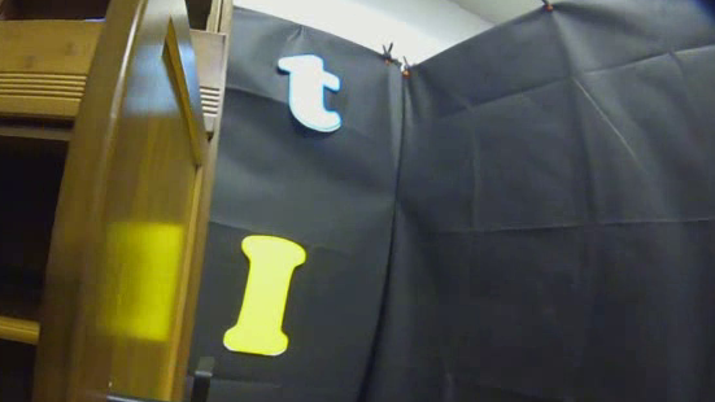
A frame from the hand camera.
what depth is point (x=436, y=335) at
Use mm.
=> 929
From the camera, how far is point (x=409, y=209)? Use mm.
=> 1154
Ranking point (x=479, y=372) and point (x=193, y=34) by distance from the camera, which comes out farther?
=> point (x=479, y=372)
